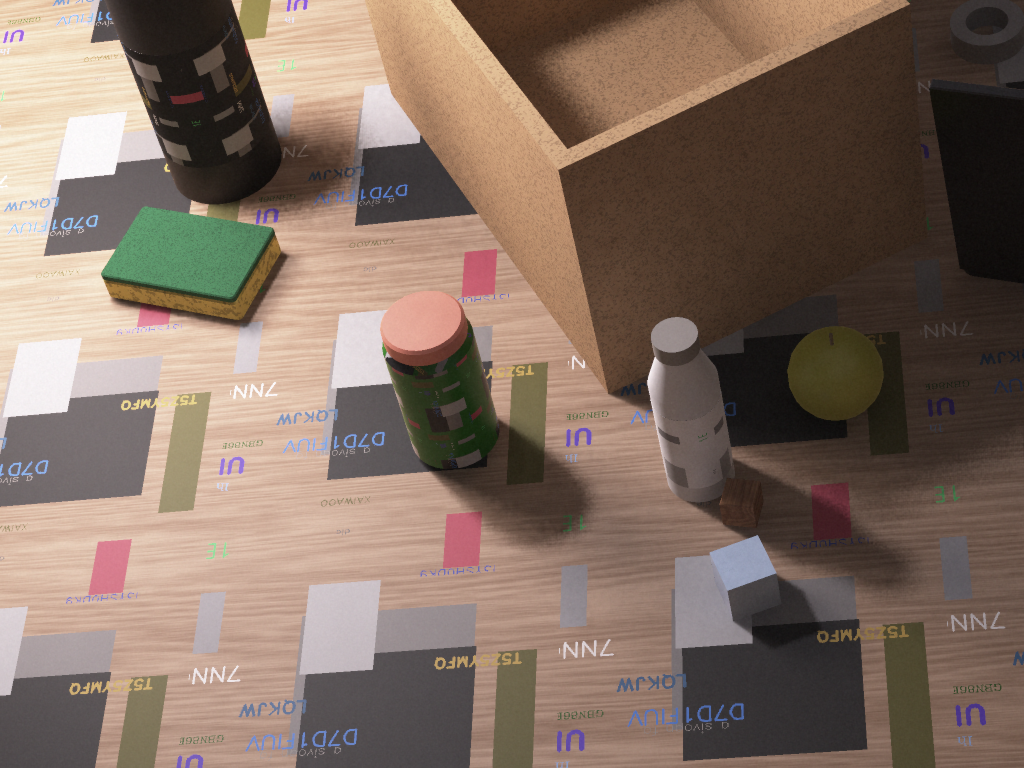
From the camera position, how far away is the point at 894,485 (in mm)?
1678

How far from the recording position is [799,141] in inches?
66.69

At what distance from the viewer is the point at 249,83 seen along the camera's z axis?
1920 mm

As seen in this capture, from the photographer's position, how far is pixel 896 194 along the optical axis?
1.773 meters

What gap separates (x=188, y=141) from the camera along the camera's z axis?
1.923 meters

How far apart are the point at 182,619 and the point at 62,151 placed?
503 mm

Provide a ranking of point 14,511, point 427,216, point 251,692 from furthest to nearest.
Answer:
point 427,216 → point 14,511 → point 251,692

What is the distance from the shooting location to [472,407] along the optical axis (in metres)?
1.711

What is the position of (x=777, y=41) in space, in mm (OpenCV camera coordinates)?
(197, -254, 1885)

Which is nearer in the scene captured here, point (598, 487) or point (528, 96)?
point (598, 487)

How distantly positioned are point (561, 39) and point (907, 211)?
36.8 centimetres

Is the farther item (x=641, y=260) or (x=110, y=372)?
(x=110, y=372)

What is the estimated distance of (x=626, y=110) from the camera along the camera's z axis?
1.957 metres

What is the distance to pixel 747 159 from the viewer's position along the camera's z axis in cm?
168.3

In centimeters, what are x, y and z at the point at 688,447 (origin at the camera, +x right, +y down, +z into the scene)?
(11.5, 4.1, 165.5)

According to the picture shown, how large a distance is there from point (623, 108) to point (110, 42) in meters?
0.460

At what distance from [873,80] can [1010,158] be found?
10.9 centimetres
